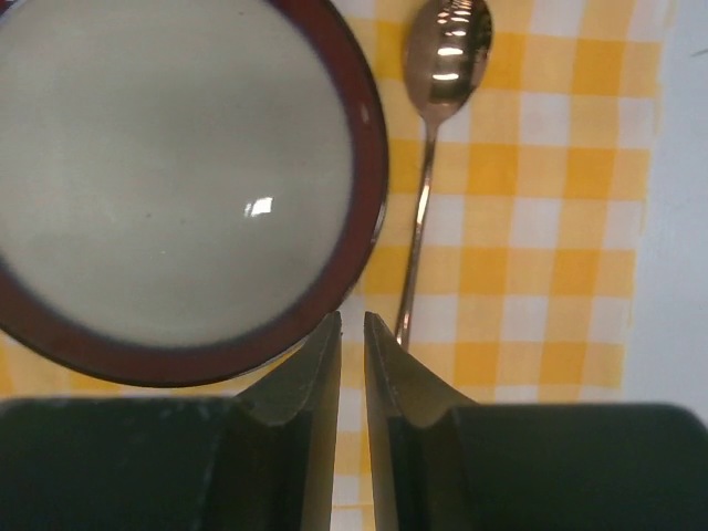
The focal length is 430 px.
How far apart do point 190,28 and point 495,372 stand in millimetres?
224

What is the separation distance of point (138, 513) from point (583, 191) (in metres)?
0.240

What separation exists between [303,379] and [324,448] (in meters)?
0.017

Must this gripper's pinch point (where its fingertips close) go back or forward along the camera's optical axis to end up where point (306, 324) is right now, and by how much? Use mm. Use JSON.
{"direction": "forward", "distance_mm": 53}

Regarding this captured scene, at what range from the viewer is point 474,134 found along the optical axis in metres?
0.211

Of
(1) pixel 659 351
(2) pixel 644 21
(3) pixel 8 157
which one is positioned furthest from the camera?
(1) pixel 659 351

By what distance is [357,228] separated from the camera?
0.660 ft

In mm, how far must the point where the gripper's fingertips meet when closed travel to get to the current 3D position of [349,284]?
52

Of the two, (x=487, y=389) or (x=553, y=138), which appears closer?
(x=553, y=138)

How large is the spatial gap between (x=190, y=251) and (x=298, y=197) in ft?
0.186

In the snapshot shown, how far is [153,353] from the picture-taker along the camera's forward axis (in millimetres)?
206

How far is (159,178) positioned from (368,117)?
0.324 feet

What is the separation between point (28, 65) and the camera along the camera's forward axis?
181mm

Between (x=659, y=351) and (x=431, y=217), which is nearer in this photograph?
(x=431, y=217)

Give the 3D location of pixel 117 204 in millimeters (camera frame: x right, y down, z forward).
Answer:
(-109, -31, 196)

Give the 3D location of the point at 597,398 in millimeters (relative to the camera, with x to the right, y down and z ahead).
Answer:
(139, 73, 245)

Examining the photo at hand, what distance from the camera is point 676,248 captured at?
0.235 meters

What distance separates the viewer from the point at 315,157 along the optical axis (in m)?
0.200

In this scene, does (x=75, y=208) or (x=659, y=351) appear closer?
(x=75, y=208)

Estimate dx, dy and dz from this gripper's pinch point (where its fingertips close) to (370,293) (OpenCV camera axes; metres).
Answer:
(0.009, -0.006, 0.072)

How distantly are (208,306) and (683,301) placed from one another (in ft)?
0.846

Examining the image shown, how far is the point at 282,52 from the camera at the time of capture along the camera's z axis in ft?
0.623

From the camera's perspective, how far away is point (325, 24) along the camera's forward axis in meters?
0.180

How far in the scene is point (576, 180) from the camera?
8.63 inches

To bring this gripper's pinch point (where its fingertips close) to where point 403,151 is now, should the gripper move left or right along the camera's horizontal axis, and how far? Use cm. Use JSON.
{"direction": "right", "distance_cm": 2.5}

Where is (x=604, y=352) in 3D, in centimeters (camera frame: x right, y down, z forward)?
(14.0, 4.5, 24.0)

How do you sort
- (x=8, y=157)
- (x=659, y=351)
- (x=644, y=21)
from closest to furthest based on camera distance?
(x=8, y=157), (x=644, y=21), (x=659, y=351)
